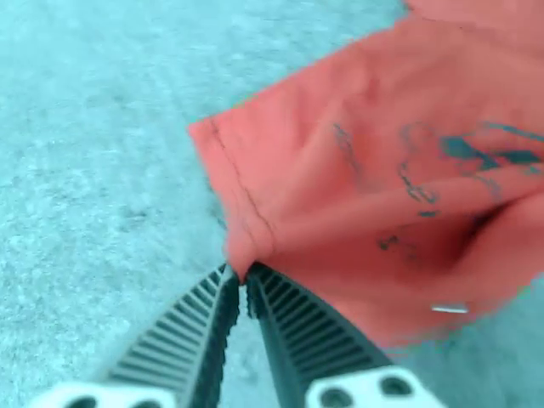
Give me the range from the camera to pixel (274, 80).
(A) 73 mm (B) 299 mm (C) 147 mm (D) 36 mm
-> B
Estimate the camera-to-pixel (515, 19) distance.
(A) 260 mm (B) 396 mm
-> A
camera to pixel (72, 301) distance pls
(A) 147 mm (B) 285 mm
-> B
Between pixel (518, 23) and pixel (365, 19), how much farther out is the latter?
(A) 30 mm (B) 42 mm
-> B
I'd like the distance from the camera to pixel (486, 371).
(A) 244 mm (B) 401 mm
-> A
